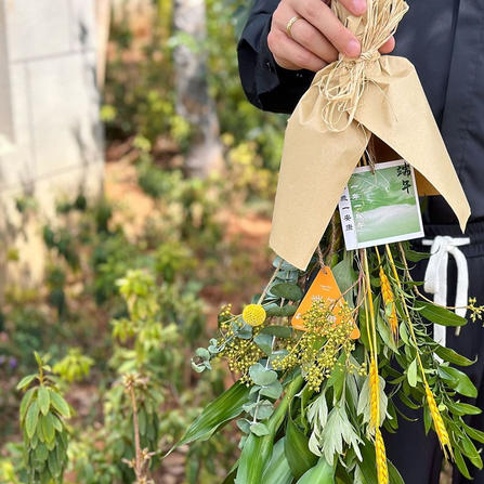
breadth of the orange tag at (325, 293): 6 centimetres
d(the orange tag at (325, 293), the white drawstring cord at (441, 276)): 17 centimetres
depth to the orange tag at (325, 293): 124 centimetres
